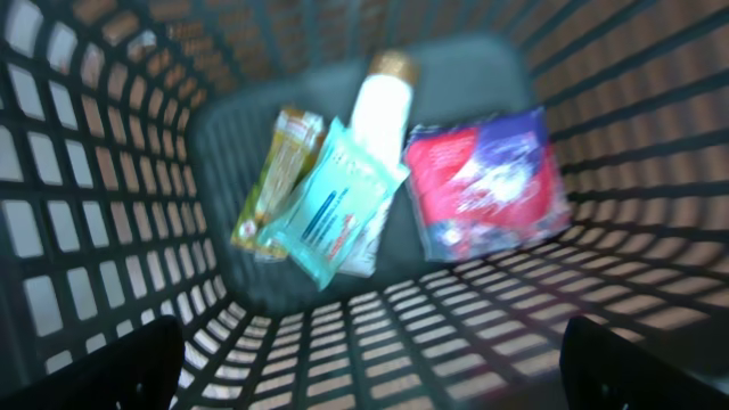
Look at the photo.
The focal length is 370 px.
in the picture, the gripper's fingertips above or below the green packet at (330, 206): Below.
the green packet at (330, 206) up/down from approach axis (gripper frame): 71 millimetres down.
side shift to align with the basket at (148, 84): 164 millimetres to the left.
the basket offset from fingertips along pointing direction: 218 millimetres.
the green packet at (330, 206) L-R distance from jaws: 31 millimetres to the left.
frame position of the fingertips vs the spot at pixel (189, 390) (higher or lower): Higher.
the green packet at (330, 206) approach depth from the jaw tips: 219 millimetres.
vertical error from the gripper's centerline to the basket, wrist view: 33 millimetres up.
